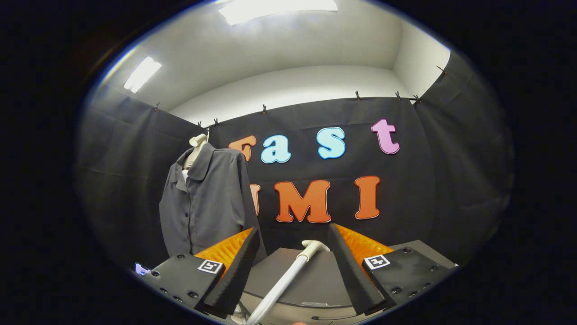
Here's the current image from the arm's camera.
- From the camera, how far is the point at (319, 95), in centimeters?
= 157.3
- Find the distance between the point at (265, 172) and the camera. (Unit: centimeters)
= 109.9
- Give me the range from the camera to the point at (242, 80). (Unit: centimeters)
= 197.6
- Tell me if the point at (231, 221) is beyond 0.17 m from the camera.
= yes
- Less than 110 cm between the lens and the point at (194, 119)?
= no
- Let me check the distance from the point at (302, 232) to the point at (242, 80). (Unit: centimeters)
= 260.2
